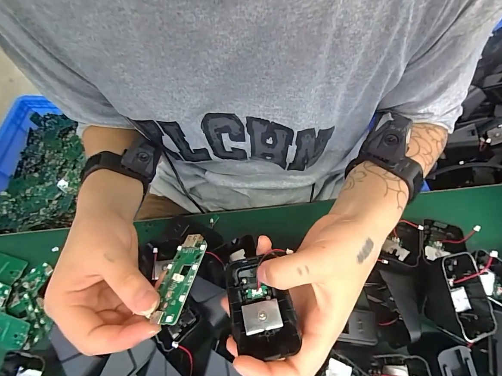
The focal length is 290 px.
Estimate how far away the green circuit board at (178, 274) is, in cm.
20.0
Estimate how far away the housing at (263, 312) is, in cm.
21.3
